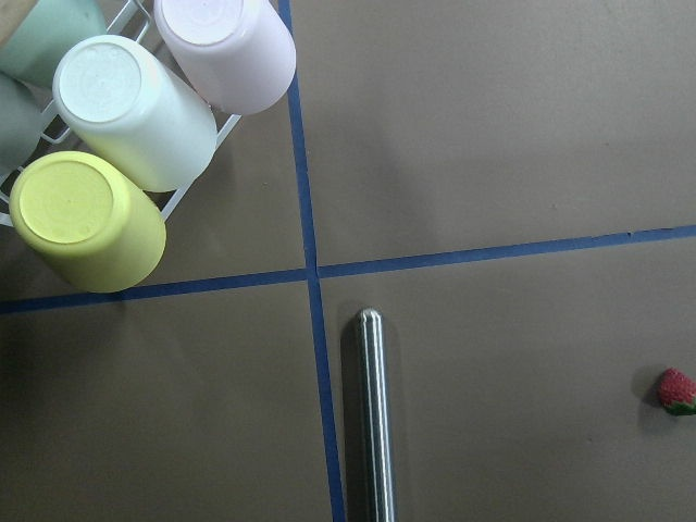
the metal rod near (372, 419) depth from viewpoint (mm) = 389
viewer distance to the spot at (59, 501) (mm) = 393
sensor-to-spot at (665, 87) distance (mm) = 433
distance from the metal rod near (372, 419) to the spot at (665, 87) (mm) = 374
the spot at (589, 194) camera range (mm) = 423
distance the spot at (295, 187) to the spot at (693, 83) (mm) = 355
